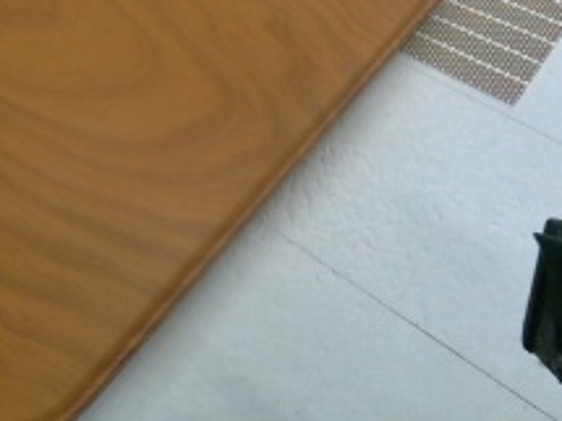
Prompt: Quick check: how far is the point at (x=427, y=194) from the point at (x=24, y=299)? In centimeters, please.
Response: Around 14.0cm.

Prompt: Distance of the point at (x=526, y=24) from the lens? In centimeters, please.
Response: I'd say 24.9cm.

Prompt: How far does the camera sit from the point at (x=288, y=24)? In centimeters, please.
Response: 23.6cm or so.

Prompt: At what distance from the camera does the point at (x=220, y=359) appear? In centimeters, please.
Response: Maybe 17.3cm.

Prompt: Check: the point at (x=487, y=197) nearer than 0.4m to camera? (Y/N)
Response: Y

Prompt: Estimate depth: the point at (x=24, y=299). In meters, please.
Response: Its depth is about 0.172m.

